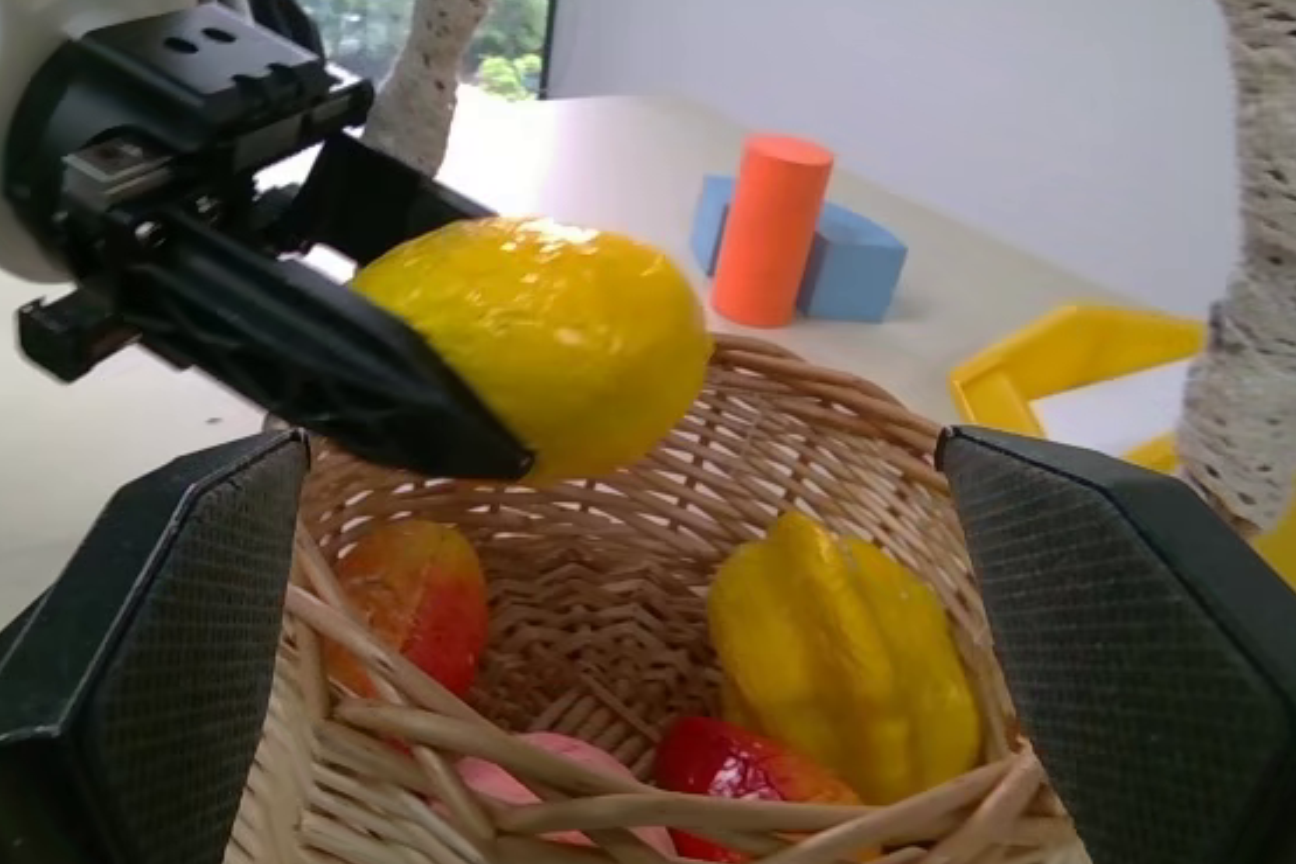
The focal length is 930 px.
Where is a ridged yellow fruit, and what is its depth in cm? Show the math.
Position in the image: (839, 657)
Edge pixels: (716, 578), (978, 743)
Apparent span = √((978 − 716)² + (743 − 578)²) = 310 px
True span ≈ 7.6 cm
Distance = focal length × true span / apparent span = 930 × 7.6 / 310 = 22.8 cm
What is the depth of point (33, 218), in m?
0.15
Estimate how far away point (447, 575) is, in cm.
23.2
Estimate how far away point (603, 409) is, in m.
0.15
